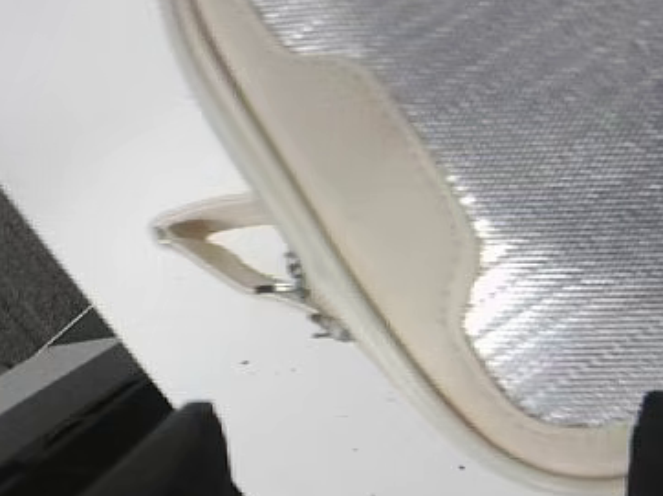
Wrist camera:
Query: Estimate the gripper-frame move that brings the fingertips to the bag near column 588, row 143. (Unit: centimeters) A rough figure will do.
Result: The gripper should go 3 centimeters right, 2 centimeters up and 8 centimeters forward.
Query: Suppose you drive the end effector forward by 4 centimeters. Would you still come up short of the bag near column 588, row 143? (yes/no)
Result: Yes.
